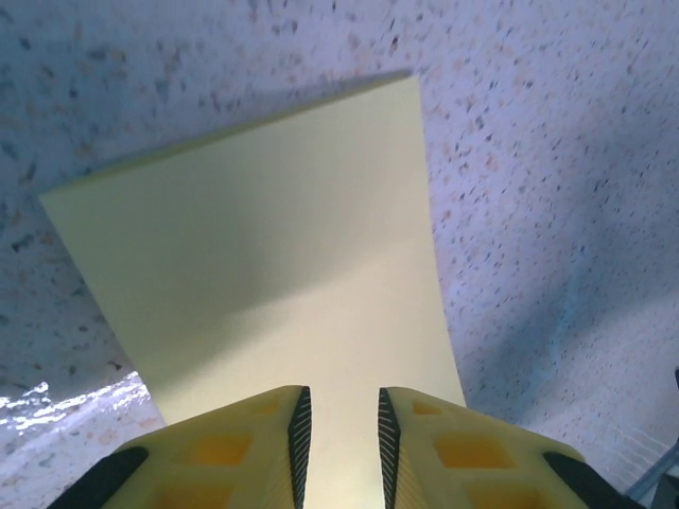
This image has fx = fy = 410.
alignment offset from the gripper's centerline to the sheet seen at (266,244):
Left: 2.1 centimeters; up: 2.6 centimeters.
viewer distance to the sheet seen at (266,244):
10.8 centimeters.
